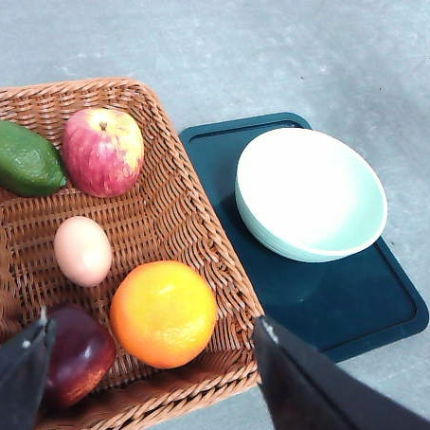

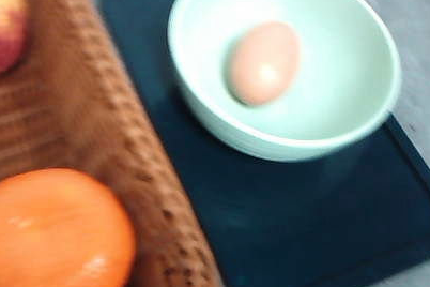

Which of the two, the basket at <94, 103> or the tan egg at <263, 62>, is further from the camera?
tan egg
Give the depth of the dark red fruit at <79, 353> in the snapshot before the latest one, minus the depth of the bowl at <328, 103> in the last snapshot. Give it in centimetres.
-5
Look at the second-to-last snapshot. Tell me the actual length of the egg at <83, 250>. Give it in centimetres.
6
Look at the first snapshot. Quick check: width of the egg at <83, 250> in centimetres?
4
